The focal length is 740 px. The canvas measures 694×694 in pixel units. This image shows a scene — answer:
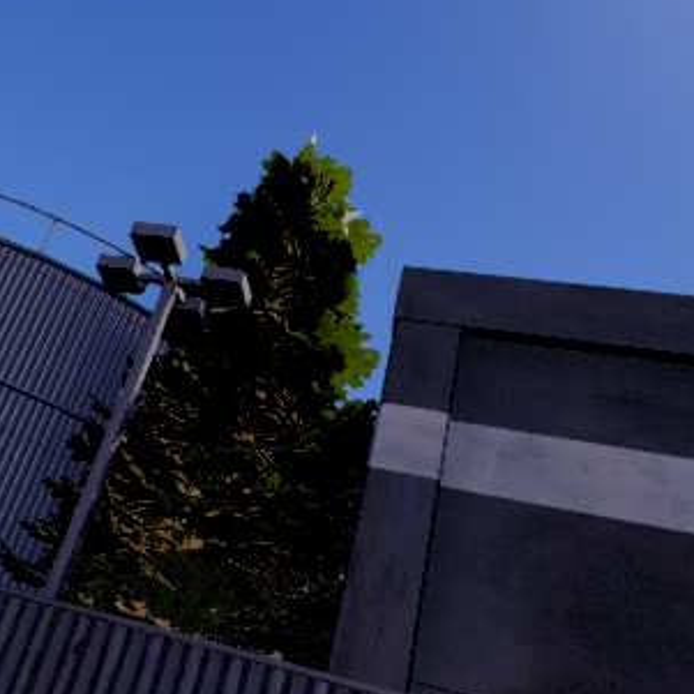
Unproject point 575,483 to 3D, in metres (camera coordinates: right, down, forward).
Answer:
(2.88, 1.81, 10.29)

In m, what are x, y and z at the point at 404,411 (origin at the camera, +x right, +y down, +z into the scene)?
(0.73, 0.94, 10.69)

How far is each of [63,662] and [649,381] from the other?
29.2 feet

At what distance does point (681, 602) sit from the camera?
31.0 ft

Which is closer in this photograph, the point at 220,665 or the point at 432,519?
the point at 220,665

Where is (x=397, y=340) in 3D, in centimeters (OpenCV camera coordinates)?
(67, -8, 1134)

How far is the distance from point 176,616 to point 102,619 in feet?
20.2

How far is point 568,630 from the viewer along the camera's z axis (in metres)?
9.28

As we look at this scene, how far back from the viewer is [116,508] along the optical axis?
1084cm

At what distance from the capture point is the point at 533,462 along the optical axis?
10455 mm

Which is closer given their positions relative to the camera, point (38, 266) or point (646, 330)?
point (646, 330)

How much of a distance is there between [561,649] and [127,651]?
6101 millimetres

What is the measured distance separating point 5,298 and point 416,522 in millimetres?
9993

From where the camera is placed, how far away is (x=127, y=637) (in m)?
4.78

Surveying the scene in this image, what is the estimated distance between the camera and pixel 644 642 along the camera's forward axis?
9208mm

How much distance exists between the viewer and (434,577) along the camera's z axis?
31.6ft

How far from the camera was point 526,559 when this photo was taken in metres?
9.74

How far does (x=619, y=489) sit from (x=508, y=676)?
2840 millimetres

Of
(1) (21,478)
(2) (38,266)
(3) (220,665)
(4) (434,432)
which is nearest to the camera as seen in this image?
(3) (220,665)

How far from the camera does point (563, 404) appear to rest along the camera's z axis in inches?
430

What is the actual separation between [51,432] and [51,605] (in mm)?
10108

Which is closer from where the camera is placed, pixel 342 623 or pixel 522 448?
pixel 342 623

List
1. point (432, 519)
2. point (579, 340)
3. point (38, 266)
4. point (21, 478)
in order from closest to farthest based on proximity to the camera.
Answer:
point (432, 519), point (579, 340), point (21, 478), point (38, 266)
